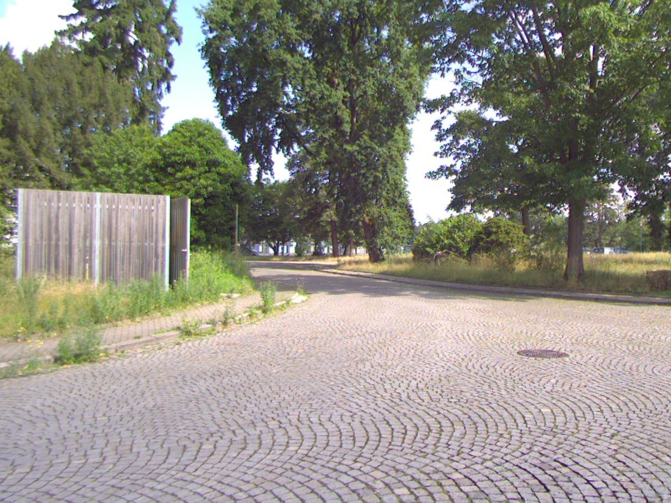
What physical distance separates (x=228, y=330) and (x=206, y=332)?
433mm

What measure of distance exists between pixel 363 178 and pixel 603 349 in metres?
30.5

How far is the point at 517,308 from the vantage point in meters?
13.5

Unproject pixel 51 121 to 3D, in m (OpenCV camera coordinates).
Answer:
(-14.35, -6.41, 29.93)

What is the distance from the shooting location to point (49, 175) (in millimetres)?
30069

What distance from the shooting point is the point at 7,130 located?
29.9m

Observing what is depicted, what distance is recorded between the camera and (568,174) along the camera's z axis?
61.5 feet

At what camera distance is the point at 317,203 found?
215 feet

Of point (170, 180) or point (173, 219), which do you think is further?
point (170, 180)

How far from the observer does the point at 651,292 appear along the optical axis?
59.1 feet

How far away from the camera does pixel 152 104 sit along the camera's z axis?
119ft

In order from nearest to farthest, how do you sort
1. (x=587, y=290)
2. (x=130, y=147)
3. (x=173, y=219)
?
1. (x=173, y=219)
2. (x=587, y=290)
3. (x=130, y=147)

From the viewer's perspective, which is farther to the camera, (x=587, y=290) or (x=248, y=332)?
(x=587, y=290)

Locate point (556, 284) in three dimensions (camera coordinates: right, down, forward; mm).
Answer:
(8446, 1235, 20636)

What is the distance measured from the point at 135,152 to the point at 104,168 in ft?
6.44

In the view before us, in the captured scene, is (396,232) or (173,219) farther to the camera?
(396,232)

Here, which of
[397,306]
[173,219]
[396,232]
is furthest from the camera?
[396,232]

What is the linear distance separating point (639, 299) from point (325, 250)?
209 feet

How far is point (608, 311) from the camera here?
1311cm

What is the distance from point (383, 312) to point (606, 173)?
11.2 meters

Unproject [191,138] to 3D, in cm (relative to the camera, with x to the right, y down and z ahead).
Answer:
(-613, -470, 2477)

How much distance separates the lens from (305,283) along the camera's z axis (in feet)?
76.2

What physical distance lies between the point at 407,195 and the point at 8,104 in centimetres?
2849
